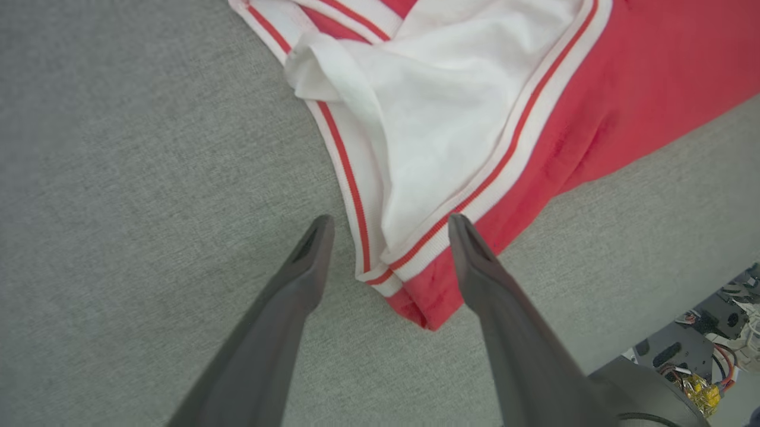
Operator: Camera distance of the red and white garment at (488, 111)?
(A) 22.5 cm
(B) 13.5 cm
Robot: B
